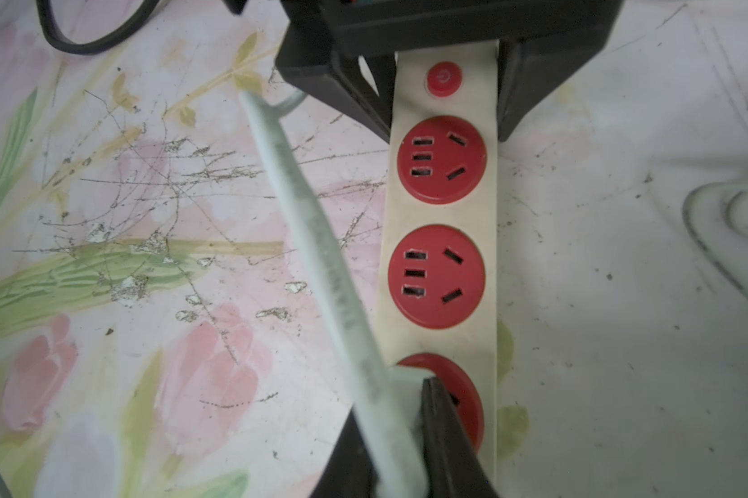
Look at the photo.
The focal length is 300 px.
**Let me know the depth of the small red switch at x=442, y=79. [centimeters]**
Its depth is about 13.3 cm.

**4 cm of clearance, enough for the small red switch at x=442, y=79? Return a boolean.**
true

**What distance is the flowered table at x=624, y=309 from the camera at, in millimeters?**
Looks like 127 mm.

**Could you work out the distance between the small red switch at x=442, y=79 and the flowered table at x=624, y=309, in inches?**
Roughly 4.7 in in a straight line.

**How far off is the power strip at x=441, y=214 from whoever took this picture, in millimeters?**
Approximately 119 mm.

